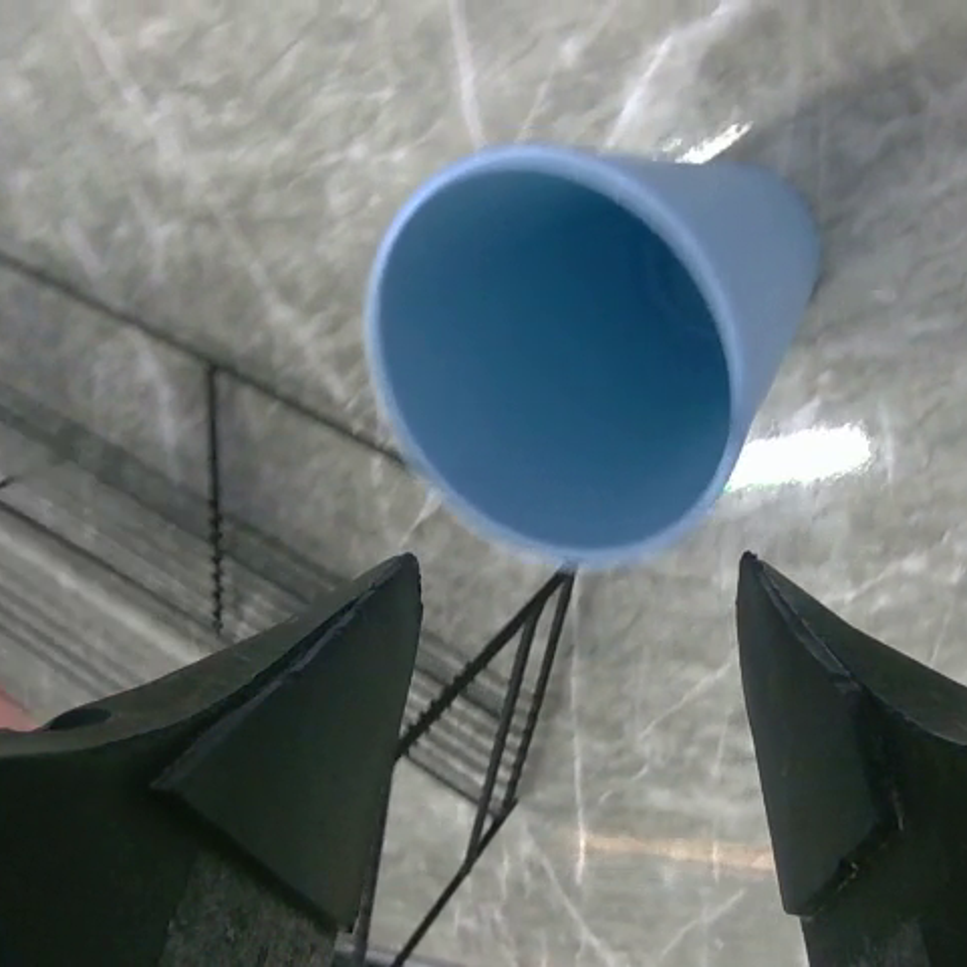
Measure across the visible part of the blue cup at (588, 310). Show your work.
Physical size ≈ 8.6 cm
Endpoints: (568, 565), (602, 153)
Size in pixels = √((602 - 568)² + (565 - 153)²) = 413 px
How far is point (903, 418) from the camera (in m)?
0.261
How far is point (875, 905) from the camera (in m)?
0.070
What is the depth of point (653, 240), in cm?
26.3
